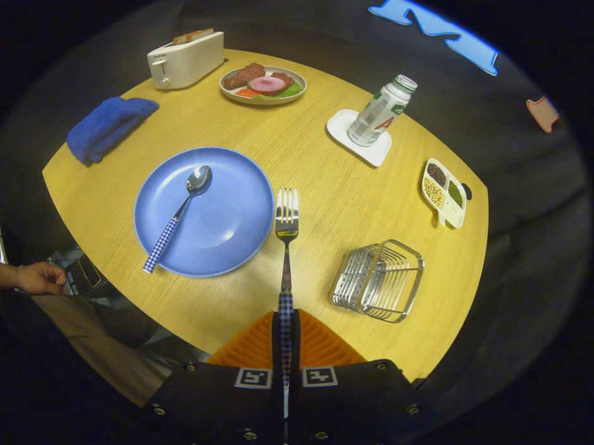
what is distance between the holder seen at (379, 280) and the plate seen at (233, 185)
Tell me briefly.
Estimated: 28.4cm.
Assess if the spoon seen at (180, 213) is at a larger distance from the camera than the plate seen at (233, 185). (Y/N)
N
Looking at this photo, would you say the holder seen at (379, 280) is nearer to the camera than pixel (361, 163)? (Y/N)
Y
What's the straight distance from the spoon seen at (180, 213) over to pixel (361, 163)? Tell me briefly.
Roughly 33.2cm in a straight line.
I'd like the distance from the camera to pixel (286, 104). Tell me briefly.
That's 38.9cm.
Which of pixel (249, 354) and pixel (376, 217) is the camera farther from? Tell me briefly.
Pixel (376, 217) is further away.
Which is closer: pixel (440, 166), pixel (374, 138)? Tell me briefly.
Pixel (374, 138) is closer.
